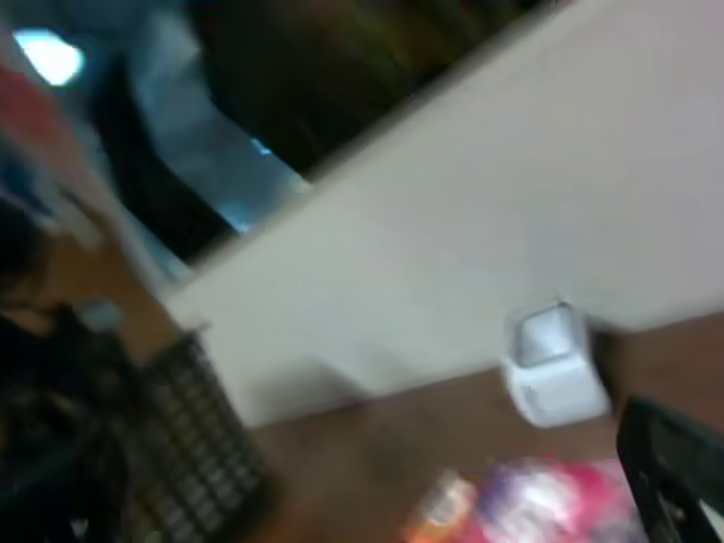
which nearer pixel x=681, y=438 or pixel x=560, y=276	pixel x=681, y=438
which nearer pixel x=561, y=285 or pixel x=429, y=374	pixel x=561, y=285
which nearer pixel x=522, y=118 or pixel x=353, y=429	pixel x=522, y=118
camera range to pixel x=634, y=300	351 mm
